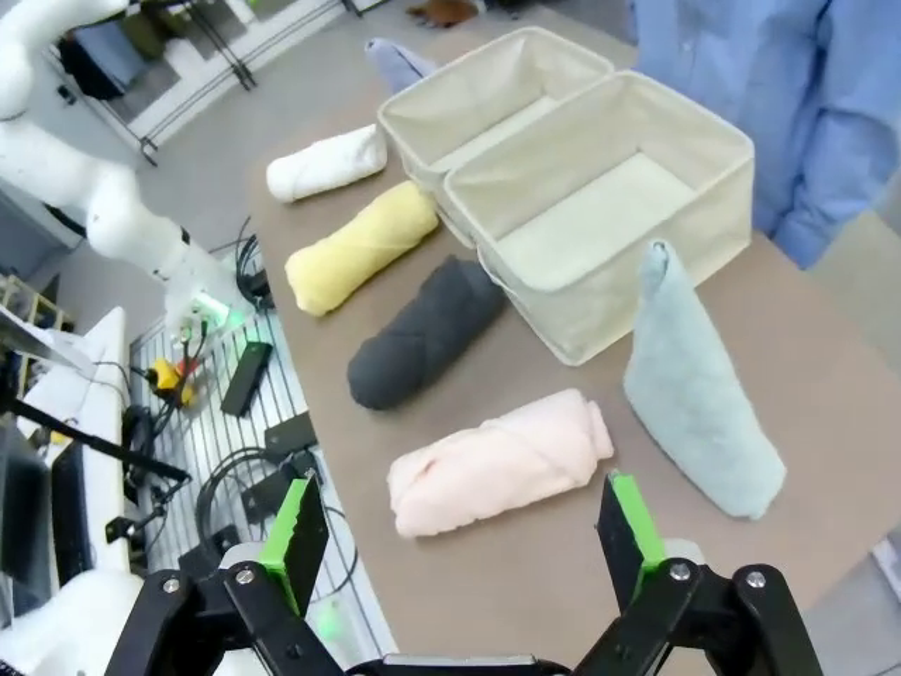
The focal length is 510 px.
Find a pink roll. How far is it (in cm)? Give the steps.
Location: (539, 451)
Edges: (390, 503), (605, 426)
Size in pixels = √((605 − 390)² + (503 − 426)²) = 228 px
Actual size ≈ 21.3 cm
Distance from the camera = focal length × actual size / size in pixels = 510 × 21.3 / 228 = 47.6 cm
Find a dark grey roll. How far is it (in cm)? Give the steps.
Location: (401, 359)
Edges: (359, 402), (484, 275)
Size in pixels = √((484 − 359)² + (402 − 275)²) = 178 px
Actual size ≈ 19.8 cm
Distance from the camera = focal length × actual size / size in pixels = 510 × 19.8 / 178 = 56.7 cm
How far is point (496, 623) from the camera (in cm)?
44.6
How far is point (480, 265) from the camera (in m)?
0.572
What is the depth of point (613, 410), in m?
0.503
